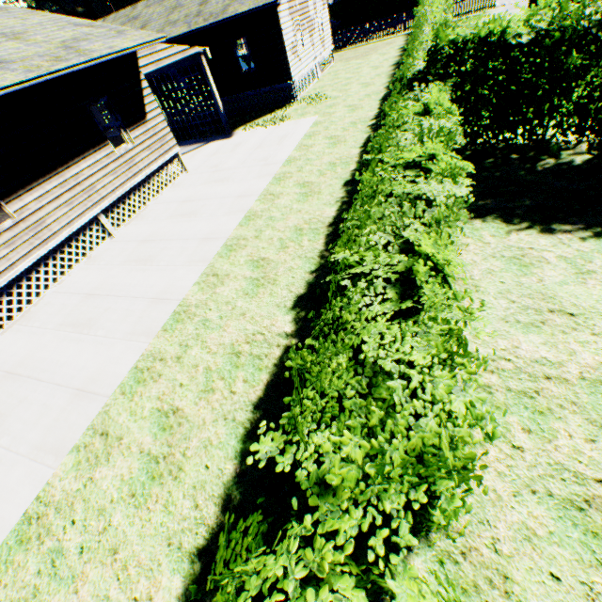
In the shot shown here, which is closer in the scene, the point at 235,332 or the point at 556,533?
the point at 556,533

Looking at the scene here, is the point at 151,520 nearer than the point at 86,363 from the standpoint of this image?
Yes

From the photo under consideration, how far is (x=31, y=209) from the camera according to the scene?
8398 mm

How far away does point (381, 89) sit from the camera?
51.5ft

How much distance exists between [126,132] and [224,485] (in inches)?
482

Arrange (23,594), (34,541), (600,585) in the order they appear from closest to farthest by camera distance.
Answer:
(600,585) → (23,594) → (34,541)

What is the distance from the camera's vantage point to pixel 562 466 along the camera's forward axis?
11.0 feet

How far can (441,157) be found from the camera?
14.9 feet

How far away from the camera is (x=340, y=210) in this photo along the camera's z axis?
8320mm

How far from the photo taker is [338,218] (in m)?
8.04

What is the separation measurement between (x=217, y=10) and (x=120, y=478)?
21441 mm

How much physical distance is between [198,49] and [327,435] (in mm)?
18008

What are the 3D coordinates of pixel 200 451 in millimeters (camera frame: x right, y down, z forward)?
(-1494, 2237, 4488)

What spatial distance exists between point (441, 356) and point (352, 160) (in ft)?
32.0

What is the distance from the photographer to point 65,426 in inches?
213

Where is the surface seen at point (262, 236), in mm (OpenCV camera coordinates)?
(-1055, -1784, 8336)

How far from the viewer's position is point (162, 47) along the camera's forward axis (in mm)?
12125

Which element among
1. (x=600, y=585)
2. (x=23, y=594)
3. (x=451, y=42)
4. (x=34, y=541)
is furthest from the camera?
(x=451, y=42)

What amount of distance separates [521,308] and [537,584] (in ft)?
11.5

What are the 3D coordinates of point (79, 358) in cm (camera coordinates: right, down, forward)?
(-486, 127, 661)

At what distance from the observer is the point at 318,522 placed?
7.04 feet

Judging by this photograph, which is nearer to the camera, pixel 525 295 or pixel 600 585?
pixel 600 585

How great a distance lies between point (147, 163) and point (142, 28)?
14069mm
